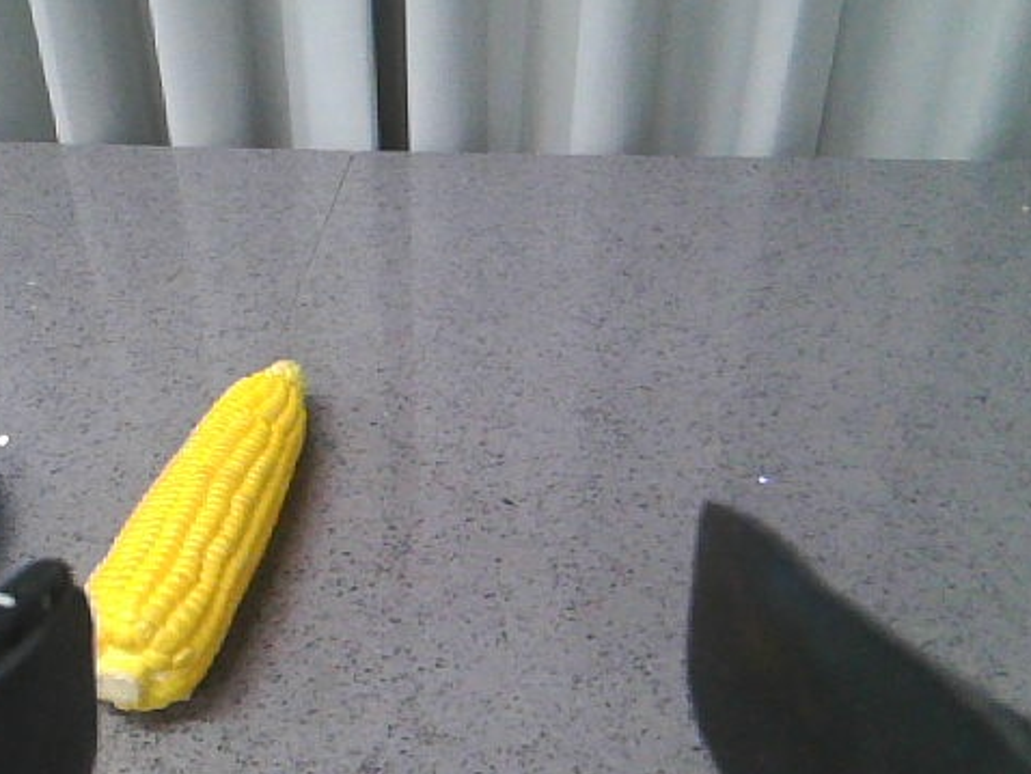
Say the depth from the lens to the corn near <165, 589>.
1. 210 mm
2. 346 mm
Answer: 2
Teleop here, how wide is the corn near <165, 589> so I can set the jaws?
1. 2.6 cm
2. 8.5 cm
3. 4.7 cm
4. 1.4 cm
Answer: 3
